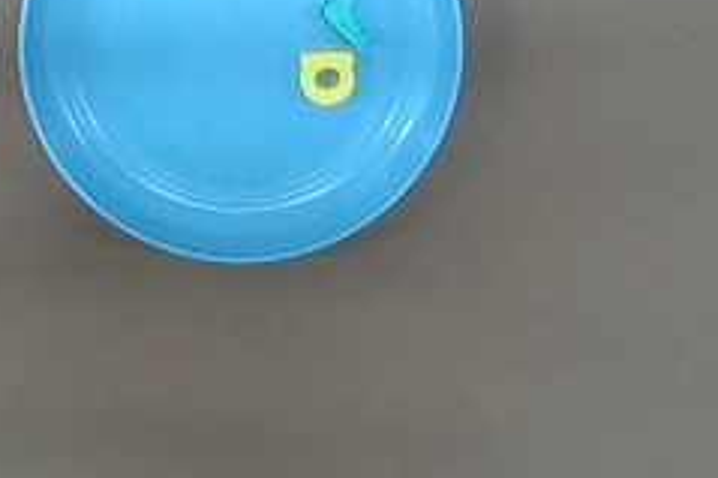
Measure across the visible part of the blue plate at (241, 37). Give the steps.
Actual size ~ 19.7 cm
Edge pixels: (19, 45), (461, 45)
Size in the image = 461 - 19 = 442 px
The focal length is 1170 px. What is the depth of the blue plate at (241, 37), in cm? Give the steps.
Distance from the camera = focal length * actual size / size in the image = 1170 * 19.7 / 442 = 52.1 cm
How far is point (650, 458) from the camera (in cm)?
59.4
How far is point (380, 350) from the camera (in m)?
0.58
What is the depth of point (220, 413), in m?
0.59
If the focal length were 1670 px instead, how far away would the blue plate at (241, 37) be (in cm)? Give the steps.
Distance from the camera = focal length * actual size / size in the image = 1670 * 19.7 / 442 = 74.4 cm
